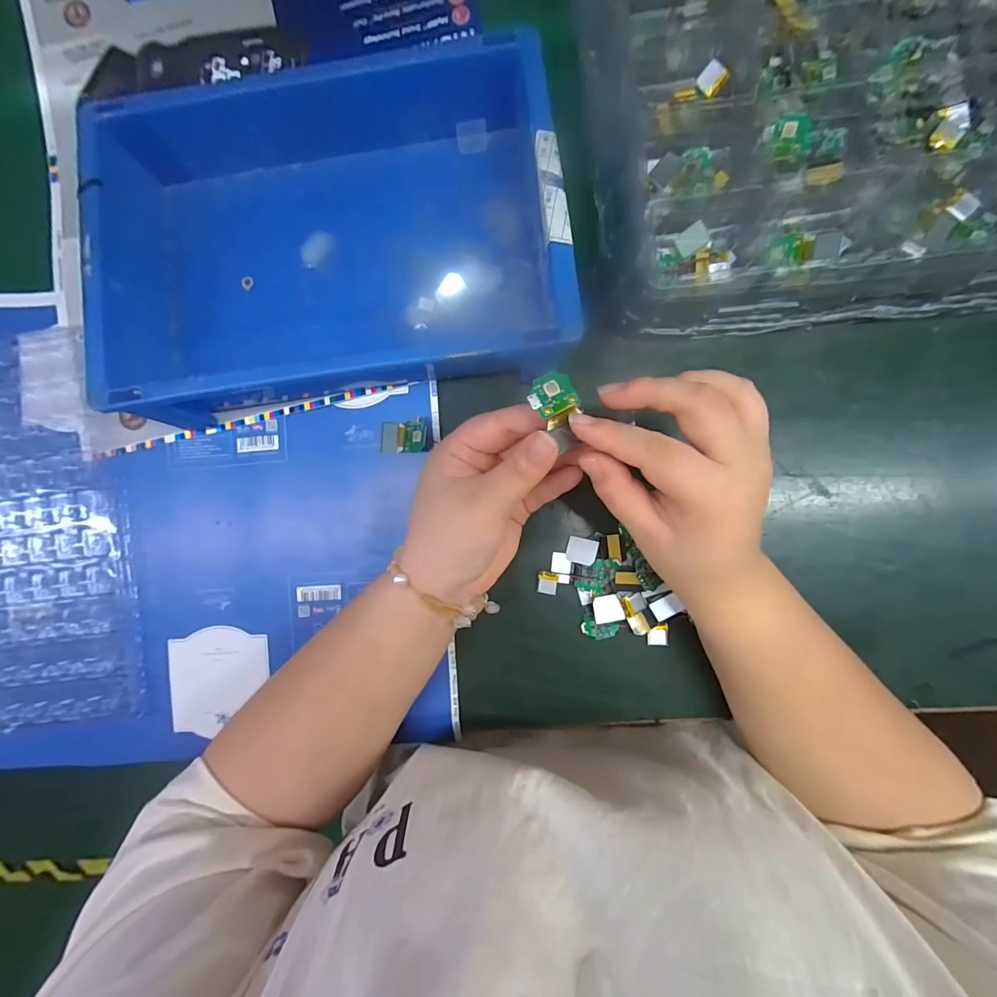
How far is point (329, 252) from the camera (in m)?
0.267
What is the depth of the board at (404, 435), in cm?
31.4
